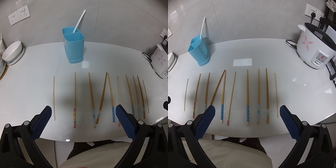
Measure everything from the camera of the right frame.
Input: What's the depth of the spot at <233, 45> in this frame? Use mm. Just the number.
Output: 456
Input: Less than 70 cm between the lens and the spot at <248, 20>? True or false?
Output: true
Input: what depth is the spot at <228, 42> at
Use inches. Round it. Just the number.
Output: 19
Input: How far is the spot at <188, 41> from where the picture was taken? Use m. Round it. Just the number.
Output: 0.39
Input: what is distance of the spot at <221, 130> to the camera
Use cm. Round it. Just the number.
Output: 26
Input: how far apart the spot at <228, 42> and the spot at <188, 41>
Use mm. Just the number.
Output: 329
